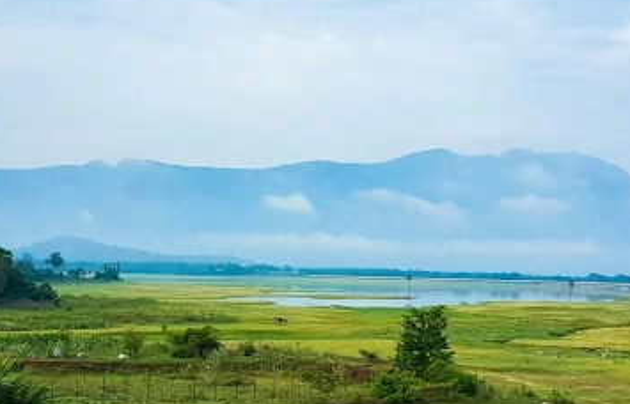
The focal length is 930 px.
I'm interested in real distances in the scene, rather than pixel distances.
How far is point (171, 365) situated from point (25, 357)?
27.0 feet

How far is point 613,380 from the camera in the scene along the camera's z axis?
171ft

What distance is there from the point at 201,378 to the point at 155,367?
3915mm

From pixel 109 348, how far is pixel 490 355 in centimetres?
2621

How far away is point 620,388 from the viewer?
48.4m

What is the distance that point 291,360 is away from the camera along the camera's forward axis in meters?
50.7

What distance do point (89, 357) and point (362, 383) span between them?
1641cm

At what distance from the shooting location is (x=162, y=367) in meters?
46.8

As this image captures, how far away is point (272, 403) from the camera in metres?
36.0

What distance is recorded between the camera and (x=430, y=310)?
143 feet

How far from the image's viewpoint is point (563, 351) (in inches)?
2739

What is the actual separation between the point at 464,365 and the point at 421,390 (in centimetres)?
2002

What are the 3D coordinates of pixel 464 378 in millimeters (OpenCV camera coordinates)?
(6378, 7487, 39708)

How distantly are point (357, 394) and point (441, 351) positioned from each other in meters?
5.77

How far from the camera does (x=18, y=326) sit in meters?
74.7

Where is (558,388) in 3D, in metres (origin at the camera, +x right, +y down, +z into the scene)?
(12.53, 9.60, 47.78)

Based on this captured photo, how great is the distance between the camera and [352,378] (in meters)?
44.4

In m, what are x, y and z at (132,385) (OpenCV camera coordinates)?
(-7.89, 7.93, 41.19)
